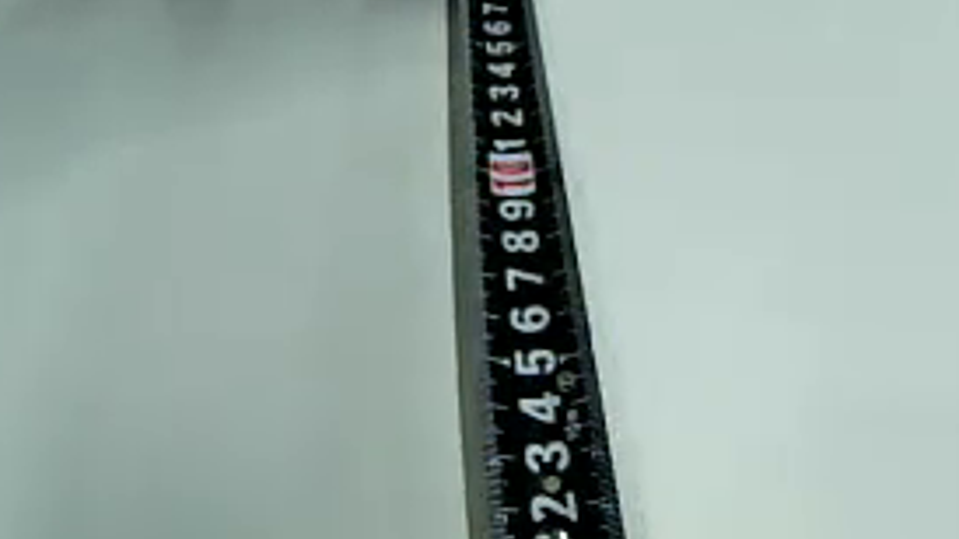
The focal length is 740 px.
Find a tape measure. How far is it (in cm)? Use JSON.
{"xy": [551, 523], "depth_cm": 11.7}
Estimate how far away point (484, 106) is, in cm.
19.2
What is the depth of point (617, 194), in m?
0.19
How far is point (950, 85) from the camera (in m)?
0.23
